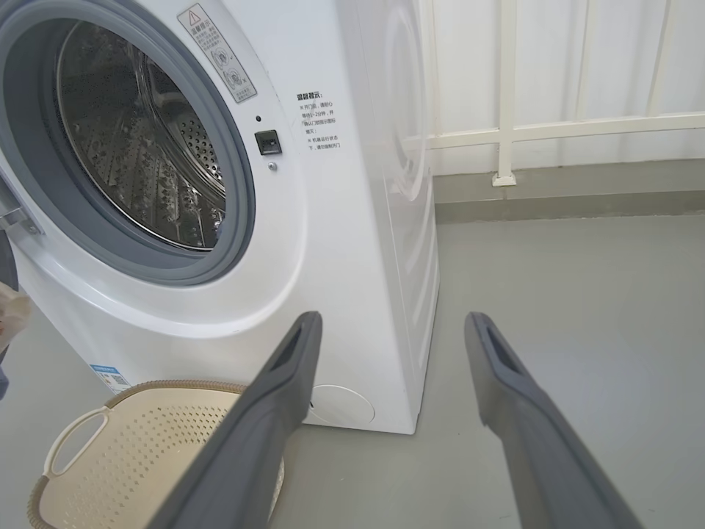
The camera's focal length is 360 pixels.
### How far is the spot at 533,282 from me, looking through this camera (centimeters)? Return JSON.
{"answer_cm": 75.9}

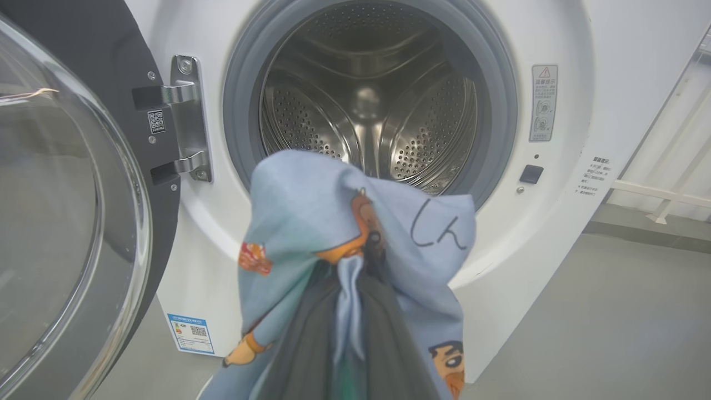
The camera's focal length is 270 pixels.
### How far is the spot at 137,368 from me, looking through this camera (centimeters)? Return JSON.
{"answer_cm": 45.8}

